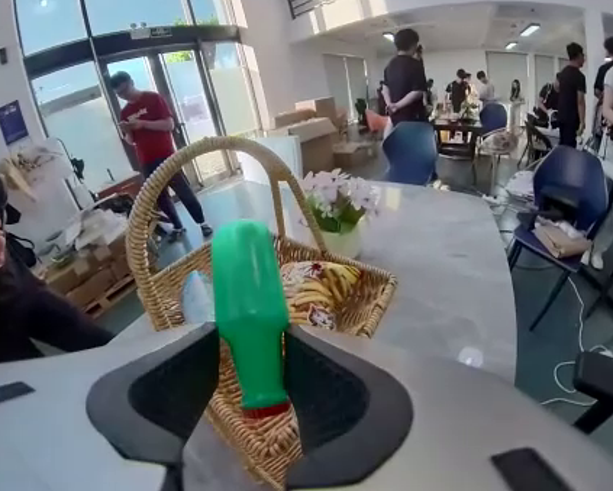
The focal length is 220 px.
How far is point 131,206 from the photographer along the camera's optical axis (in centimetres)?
170.3

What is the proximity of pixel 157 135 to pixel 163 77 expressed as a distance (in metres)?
1.754

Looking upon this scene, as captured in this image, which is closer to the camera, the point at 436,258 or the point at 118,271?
the point at 436,258

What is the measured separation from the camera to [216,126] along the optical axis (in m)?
3.077

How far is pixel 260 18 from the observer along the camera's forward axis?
2660 mm

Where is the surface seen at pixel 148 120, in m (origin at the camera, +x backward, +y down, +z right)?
(-1.353, -1.052, -1.303)

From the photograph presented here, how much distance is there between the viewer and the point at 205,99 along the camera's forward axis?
2.784 m

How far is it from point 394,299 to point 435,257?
16.4 cm

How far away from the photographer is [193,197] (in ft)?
6.569

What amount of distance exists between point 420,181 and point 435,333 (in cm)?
152.4

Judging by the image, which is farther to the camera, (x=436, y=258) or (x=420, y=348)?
(x=436, y=258)

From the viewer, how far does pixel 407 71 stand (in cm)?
163.2

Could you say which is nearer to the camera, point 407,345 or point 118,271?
point 407,345

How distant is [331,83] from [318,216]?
5.944 metres

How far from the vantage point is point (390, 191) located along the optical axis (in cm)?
78.6

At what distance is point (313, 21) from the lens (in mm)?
2930

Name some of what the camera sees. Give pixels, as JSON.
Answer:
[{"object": "basket", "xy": [373, 297]}, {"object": "green bottle", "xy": [248, 307]}]

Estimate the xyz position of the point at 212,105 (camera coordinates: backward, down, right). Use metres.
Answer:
(-2.870, -2.278, -1.447)
